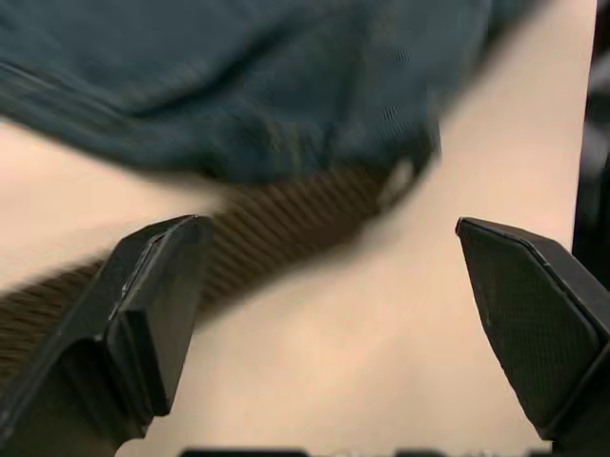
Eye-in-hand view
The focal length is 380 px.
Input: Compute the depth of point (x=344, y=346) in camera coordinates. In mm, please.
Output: 137
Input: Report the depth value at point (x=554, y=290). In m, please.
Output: 0.064
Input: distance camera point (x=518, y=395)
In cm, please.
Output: 7.3
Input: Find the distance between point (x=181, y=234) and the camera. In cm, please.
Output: 7.6
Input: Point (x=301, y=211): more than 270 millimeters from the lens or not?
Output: No.
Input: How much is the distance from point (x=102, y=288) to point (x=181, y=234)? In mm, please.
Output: 19
